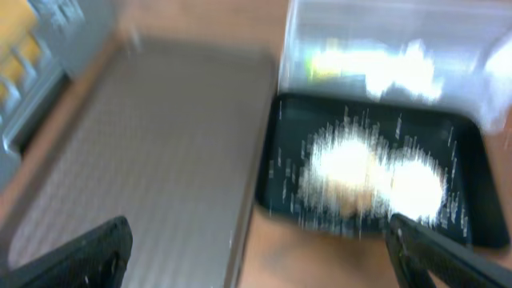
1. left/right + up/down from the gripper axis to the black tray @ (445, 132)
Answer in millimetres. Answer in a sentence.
Move 272 millimeters to the right and 68 millimeters down.
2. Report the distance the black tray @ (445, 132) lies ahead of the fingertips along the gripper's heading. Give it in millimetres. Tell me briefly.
271 millimeters more.
